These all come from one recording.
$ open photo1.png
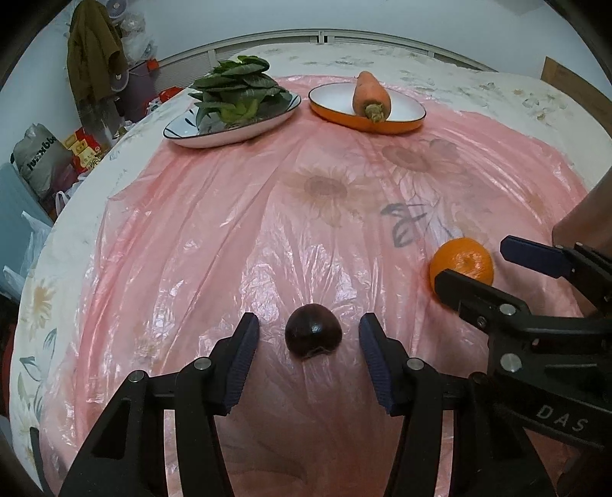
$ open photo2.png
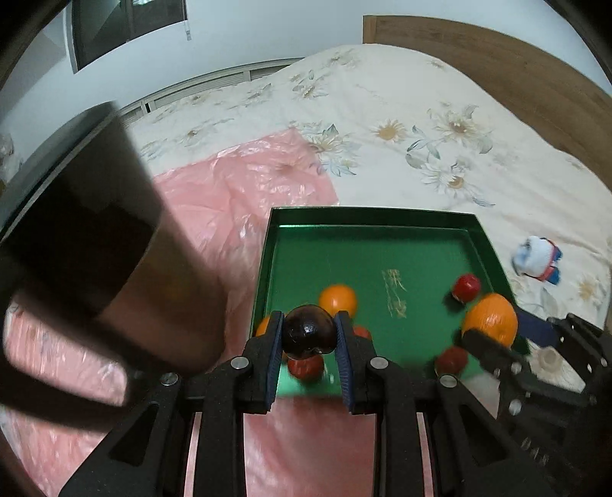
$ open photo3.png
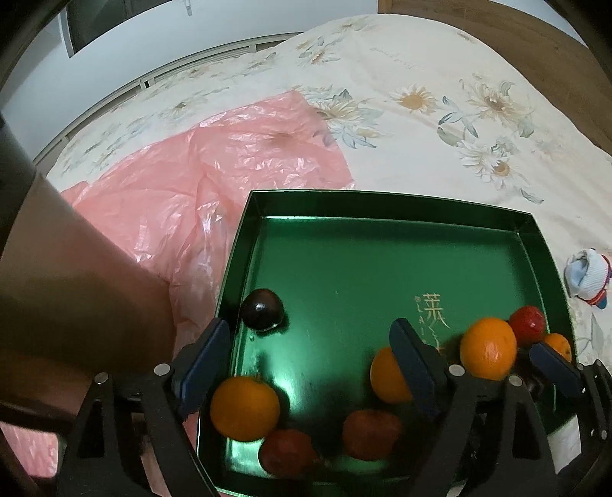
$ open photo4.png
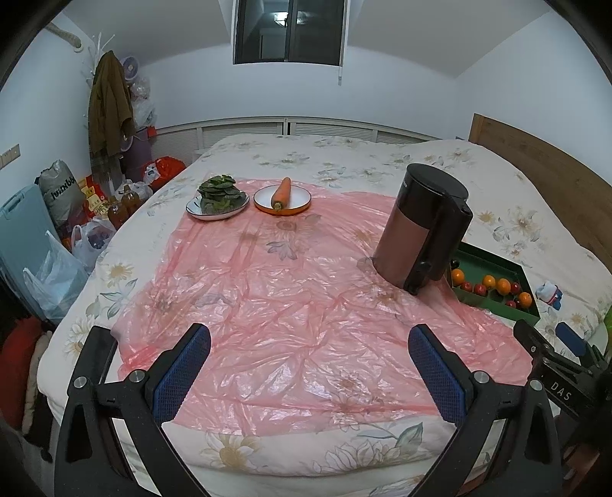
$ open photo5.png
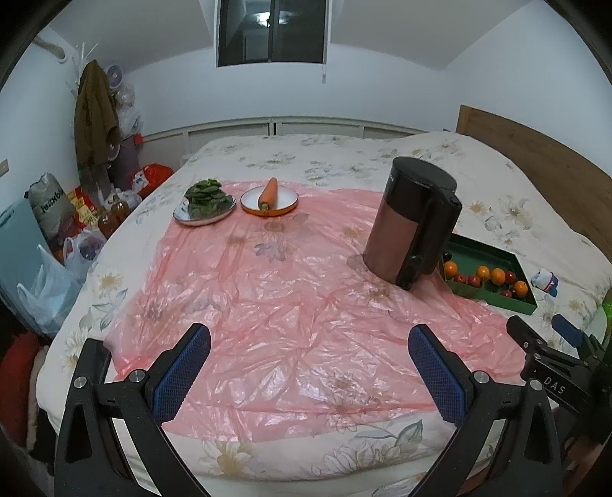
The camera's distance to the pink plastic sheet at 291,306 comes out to 391 millimetres.
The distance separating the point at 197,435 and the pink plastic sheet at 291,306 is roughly 257 millimetres.
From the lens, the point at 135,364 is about 261 millimetres away.
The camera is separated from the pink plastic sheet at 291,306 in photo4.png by 396 millimetres.
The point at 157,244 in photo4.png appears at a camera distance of 503 millimetres.
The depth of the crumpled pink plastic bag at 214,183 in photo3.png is 212 millimetres.
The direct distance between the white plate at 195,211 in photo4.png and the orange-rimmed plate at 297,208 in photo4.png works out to 301 millimetres.
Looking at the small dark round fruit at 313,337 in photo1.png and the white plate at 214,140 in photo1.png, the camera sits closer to the small dark round fruit.
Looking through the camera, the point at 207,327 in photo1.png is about 115 millimetres away.
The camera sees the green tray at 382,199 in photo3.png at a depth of 184 millimetres.
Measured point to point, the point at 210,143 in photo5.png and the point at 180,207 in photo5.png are 898 millimetres apart.
